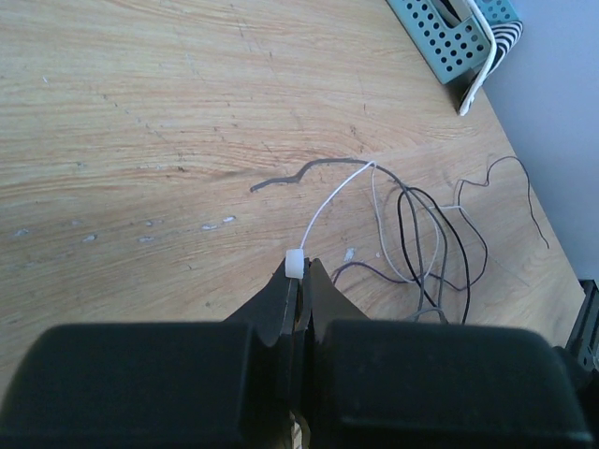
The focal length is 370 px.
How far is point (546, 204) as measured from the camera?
69.7cm

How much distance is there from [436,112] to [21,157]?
465mm

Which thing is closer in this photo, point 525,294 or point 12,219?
point 12,219

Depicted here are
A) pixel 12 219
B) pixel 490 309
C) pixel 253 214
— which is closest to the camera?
pixel 12 219

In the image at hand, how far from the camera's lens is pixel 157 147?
21.5cm

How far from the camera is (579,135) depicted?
63.8cm

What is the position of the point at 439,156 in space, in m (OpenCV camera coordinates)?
(0.172, -0.085, 0.451)

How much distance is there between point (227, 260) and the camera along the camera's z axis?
22.0cm

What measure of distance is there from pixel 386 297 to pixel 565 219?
582mm

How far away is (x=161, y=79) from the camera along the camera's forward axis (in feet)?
0.764

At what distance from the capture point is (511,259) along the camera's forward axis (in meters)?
0.485

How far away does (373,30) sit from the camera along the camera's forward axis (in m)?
0.455

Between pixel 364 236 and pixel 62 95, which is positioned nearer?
pixel 62 95

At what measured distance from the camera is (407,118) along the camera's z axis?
43.2 centimetres

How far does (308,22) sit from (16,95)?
10.92 inches

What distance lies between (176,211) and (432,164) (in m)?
0.326

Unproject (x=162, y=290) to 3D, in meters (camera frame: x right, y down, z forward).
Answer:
(-0.071, 0.034, 0.190)
